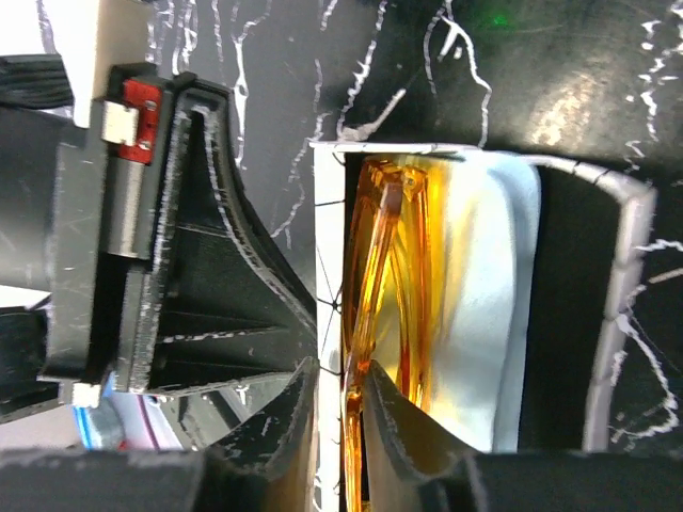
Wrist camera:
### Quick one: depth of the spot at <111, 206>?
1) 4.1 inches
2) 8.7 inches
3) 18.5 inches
1

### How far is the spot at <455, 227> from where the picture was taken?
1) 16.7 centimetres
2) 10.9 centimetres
2

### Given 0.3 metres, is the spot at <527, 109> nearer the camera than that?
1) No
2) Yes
2

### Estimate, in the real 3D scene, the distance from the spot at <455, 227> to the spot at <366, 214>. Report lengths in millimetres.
24 millimetres.

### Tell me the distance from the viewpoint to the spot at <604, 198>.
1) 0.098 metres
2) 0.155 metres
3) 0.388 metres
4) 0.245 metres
1

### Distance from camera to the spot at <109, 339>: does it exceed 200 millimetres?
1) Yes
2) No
2

